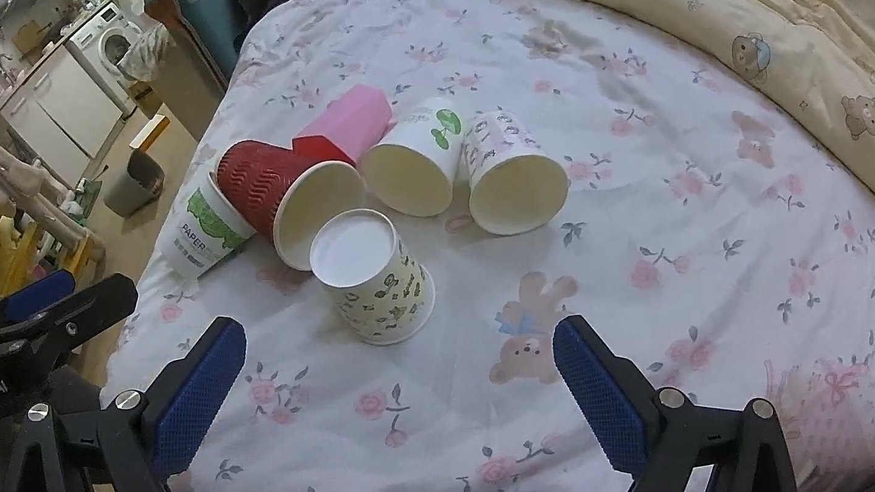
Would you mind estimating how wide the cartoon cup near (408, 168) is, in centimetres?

6.0 centimetres

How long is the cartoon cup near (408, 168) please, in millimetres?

91 millimetres

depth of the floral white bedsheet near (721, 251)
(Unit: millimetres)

191 millimetres

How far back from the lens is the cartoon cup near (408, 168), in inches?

10.5 inches

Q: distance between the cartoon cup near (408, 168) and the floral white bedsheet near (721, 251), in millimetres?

239 millimetres

